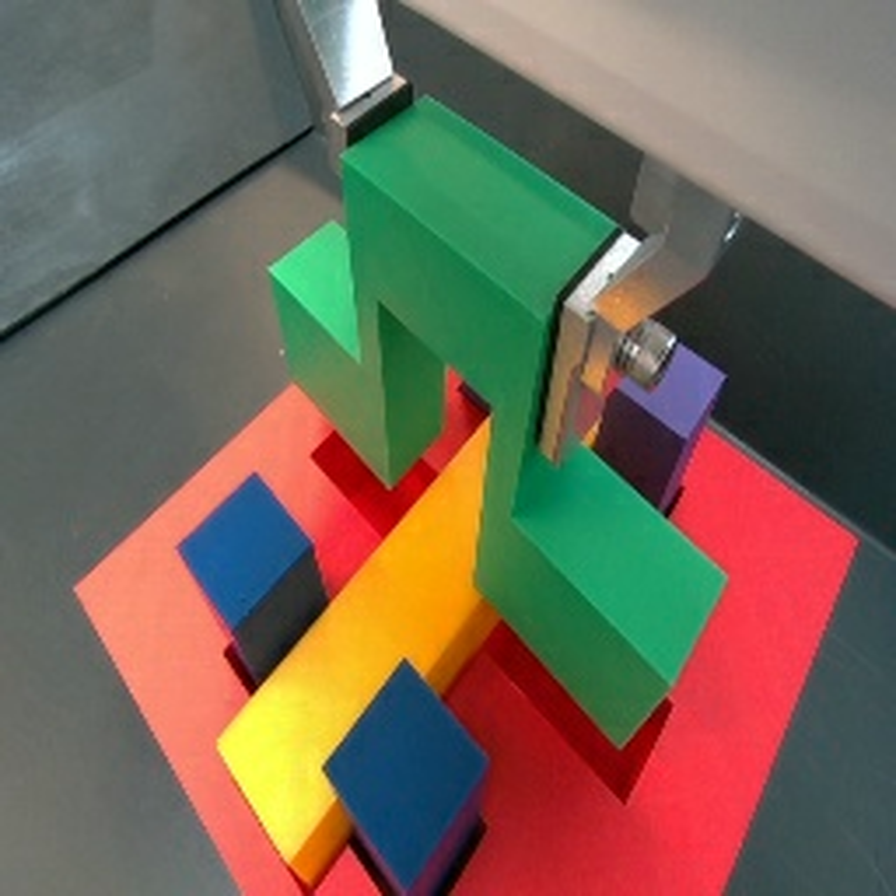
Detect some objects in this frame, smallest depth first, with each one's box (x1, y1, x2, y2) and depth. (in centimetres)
blue block: [326, 662, 486, 896]; 13.4 cm
blue block: [178, 472, 326, 682]; 16.3 cm
red board: [77, 388, 854, 896]; 17.7 cm
yellow block: [220, 424, 497, 886]; 18.5 cm
purple block: [595, 346, 724, 511]; 19.2 cm

